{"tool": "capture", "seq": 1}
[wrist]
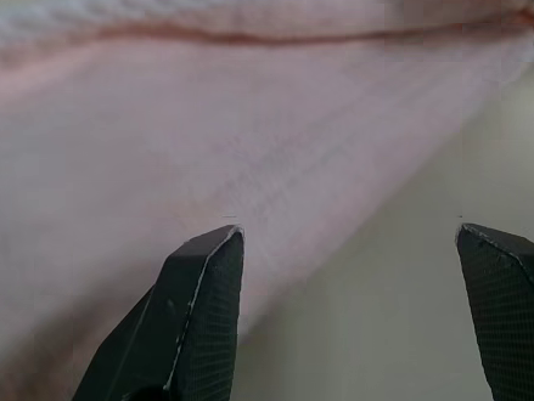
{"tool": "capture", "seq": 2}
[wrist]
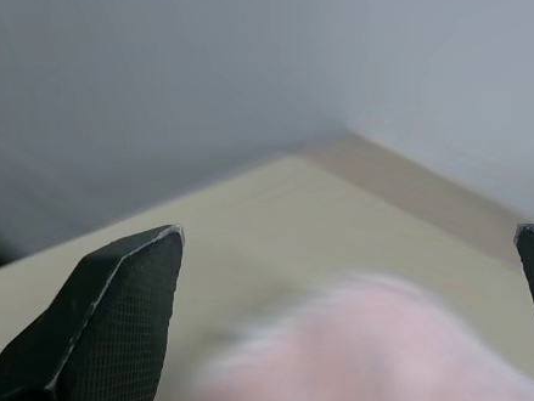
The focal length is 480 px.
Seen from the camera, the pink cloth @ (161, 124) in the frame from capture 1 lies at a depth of 14.9 centimeters.
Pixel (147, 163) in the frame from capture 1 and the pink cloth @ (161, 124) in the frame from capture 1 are 1.6 centimeters apart.
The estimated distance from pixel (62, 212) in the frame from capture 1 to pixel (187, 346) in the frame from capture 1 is 7.4 centimeters.
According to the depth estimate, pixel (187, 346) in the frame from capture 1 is 6.5 centimeters from the camera.
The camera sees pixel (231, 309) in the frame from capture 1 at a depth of 9.9 centimeters.
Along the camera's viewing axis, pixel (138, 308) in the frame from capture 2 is 7.9 centimeters out.
